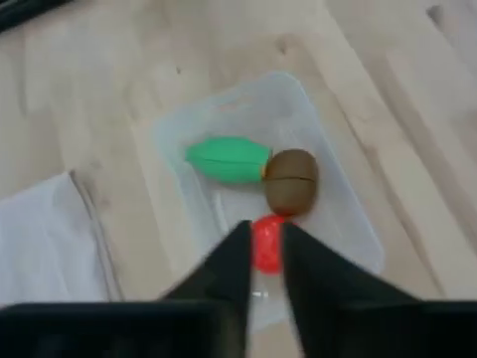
Question: The elongated green produce at (231,158) width?
Answer: roughly 0.044 metres

Question: Give the depth of the elongated green produce at (231,158) relative to the camera.
Answer: roughly 0.304 metres

Question: Tell me how far into the scene the round red toy food at (268,225) sits, measured from the camera.
Answer: roughly 0.299 metres

